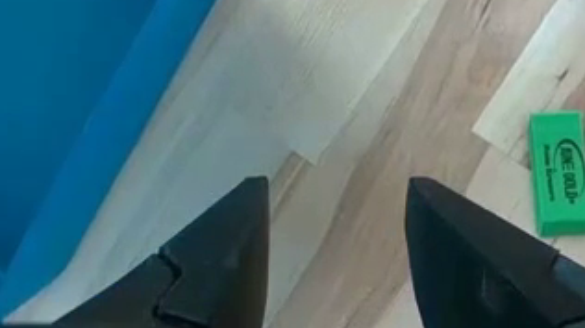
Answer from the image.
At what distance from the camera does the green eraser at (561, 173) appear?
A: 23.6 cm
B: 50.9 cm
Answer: A: 23.6 cm
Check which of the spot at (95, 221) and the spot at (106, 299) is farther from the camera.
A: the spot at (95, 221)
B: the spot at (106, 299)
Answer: A: the spot at (95, 221)
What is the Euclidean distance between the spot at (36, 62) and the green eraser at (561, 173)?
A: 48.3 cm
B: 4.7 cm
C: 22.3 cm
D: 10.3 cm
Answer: C: 22.3 cm
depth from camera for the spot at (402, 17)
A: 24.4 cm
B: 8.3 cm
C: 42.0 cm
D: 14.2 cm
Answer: A: 24.4 cm
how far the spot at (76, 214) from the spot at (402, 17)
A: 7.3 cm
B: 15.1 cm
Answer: B: 15.1 cm
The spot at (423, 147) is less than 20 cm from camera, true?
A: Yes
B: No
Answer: B: No
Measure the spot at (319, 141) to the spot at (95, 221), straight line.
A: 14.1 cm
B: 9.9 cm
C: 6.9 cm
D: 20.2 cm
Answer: B: 9.9 cm
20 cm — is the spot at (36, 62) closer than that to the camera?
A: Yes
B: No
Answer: B: No
